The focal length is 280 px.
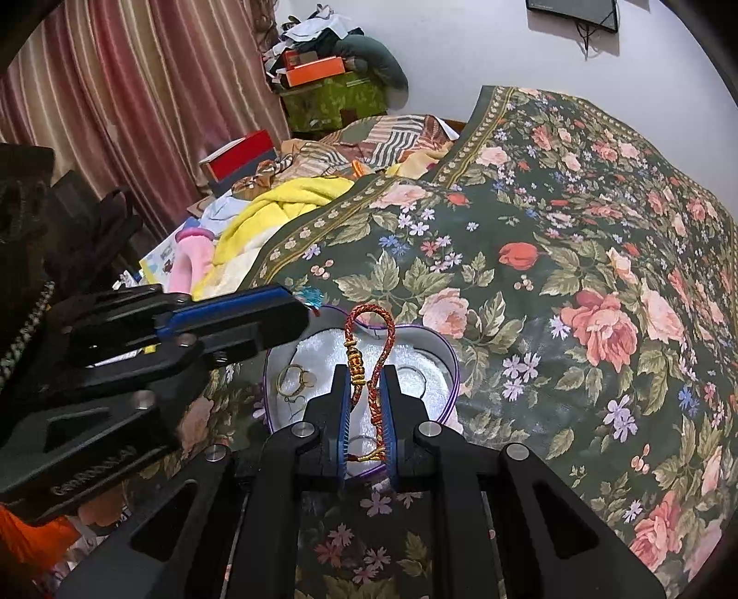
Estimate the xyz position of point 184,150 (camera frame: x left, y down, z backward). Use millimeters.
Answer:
(967, -850, -1188)

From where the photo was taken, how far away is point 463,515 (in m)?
0.05

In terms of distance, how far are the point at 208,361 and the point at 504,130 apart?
1.785 feet

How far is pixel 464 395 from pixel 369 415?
59mm

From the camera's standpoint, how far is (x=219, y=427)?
0.16 m

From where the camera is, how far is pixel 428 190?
254 mm

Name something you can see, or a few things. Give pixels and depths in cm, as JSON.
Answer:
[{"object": "bed", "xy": [577, 240], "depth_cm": 17.6}, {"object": "heart-shaped jewelry box", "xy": [443, 364], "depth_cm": 13.2}, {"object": "yellow blanket", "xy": [286, 198], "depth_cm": 38.5}]

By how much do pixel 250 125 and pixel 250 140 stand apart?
0.64m

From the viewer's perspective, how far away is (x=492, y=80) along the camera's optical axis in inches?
36.62

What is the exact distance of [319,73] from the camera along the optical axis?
1026mm

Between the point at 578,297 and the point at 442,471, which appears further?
the point at 578,297

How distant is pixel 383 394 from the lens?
0.10 m

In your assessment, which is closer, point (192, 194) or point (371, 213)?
point (371, 213)

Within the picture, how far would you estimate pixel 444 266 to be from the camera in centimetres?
19.7

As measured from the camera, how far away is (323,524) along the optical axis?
117 mm

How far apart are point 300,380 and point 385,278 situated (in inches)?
3.82

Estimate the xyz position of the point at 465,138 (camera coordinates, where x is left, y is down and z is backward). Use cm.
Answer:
(-19.3, -30.5, -43.3)

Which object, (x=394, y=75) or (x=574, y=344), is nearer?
(x=574, y=344)
